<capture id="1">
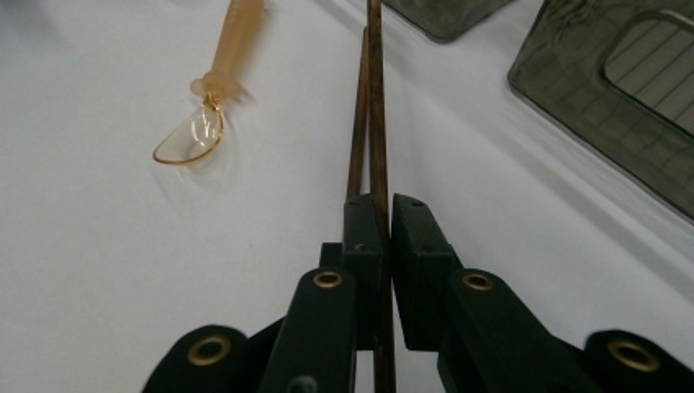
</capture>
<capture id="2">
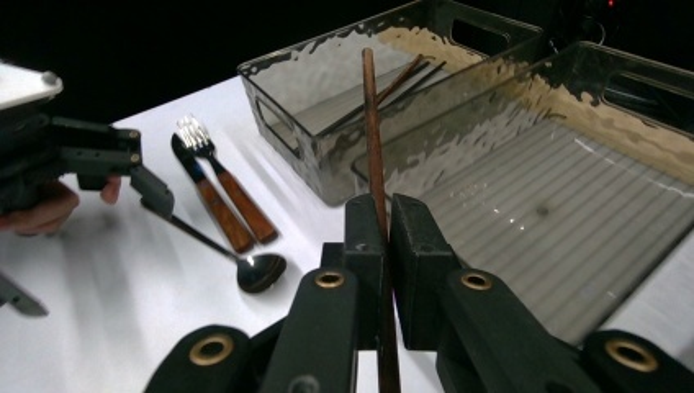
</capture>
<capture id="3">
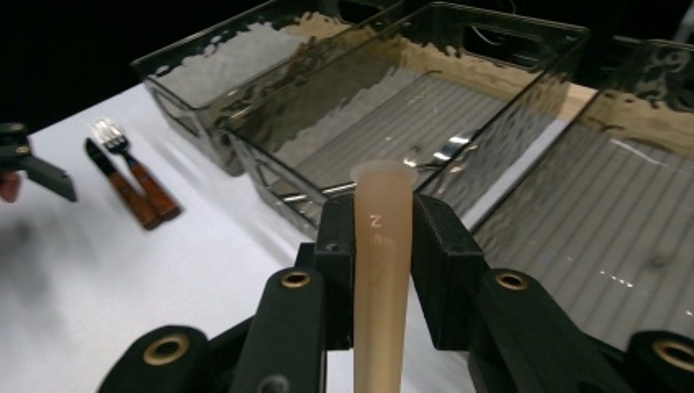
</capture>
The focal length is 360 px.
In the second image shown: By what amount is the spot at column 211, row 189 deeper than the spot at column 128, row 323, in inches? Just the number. 2.9
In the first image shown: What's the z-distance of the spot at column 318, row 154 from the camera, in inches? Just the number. 6.7
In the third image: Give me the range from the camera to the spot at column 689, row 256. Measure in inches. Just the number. 8.7
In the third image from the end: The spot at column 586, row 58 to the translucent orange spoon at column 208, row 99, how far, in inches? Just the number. 6.7
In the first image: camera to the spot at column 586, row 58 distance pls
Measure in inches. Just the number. 5.6
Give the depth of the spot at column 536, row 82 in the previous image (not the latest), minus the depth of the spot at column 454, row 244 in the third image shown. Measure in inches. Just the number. 9.5
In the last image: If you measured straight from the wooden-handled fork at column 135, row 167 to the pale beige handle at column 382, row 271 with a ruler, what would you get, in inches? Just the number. 14.0
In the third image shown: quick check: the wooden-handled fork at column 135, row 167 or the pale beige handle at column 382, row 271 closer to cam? pale beige handle
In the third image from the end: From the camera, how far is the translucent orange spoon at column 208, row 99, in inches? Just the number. 7.0
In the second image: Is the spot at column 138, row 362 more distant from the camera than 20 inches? no
